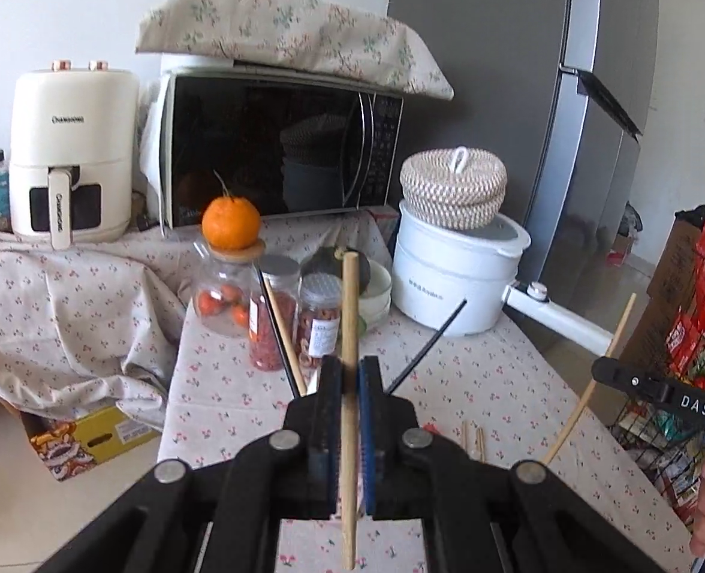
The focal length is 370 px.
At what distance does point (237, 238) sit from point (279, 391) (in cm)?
20.5

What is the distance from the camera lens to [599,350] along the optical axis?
0.47 meters

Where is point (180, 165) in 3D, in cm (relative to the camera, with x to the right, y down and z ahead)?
(-25.3, -17.6, 47.9)

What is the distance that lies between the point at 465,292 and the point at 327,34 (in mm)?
469

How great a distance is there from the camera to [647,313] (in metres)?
0.96

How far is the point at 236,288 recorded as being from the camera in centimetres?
49.9

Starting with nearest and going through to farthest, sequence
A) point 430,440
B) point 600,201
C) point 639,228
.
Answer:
point 430,440 < point 600,201 < point 639,228

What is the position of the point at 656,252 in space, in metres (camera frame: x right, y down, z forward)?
(2.322, -0.234, 2.094)

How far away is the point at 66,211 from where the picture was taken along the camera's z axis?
1.295ft

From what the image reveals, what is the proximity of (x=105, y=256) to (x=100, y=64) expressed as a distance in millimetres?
317

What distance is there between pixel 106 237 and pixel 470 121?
77.0cm

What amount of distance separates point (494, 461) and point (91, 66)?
2.645 ft

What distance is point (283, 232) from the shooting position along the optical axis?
697 mm

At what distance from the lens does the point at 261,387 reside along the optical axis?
1.465 feet

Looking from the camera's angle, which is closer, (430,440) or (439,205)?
(430,440)

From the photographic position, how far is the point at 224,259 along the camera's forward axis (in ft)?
1.56

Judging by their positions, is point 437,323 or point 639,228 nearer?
point 437,323

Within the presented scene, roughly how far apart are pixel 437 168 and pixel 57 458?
2.770ft

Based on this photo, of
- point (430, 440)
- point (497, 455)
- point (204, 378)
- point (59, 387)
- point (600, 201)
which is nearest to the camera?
point (430, 440)

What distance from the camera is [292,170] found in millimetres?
613

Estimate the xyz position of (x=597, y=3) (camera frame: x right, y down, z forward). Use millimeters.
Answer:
(474, -534, 424)

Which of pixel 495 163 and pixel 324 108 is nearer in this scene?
pixel 495 163

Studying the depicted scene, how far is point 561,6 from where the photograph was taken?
0.48 m
